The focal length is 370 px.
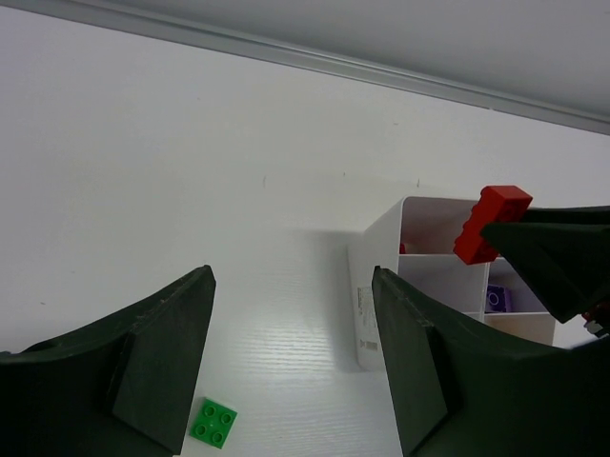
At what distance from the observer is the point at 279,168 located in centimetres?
44.6

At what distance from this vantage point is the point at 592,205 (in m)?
0.584

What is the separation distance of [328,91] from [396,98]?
0.343 feet

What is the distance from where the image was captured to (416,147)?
0.519m

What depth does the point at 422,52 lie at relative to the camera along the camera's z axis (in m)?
0.568

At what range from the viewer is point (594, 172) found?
612 millimetres

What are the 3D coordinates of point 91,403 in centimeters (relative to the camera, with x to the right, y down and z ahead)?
(-3.9, 3.1, 6.7)

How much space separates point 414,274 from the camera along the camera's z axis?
417mm

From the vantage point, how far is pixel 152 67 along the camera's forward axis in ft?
1.451

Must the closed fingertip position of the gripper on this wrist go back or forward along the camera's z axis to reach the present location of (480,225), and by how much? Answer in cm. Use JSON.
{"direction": "forward", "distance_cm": 13.6}

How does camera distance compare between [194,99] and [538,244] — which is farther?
[194,99]

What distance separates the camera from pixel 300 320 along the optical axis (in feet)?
1.294

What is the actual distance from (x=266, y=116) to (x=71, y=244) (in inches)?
10.16

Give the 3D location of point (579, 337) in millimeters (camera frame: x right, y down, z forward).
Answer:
(362, 145, 493)

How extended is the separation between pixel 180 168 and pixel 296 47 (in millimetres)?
259

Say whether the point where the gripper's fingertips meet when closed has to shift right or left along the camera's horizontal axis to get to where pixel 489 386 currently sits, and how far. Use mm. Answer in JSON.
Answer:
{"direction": "right", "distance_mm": 34}

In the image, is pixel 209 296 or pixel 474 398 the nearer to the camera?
pixel 474 398

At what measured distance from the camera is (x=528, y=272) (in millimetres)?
259

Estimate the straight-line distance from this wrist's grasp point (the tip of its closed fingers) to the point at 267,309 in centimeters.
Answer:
25.1

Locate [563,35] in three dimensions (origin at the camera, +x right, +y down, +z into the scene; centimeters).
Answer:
(37.4, -28.3, 54.2)

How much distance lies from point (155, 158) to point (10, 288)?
180 mm

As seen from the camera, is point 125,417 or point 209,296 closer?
point 125,417

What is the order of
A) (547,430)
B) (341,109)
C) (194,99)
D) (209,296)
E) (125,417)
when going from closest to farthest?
1. (547,430)
2. (125,417)
3. (209,296)
4. (194,99)
5. (341,109)

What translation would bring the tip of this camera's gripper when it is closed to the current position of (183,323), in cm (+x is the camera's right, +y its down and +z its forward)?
(-3.2, 1.1, -3.4)

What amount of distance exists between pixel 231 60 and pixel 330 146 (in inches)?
6.65

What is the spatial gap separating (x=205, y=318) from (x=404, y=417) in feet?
0.257

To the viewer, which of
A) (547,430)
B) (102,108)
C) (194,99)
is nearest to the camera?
(547,430)
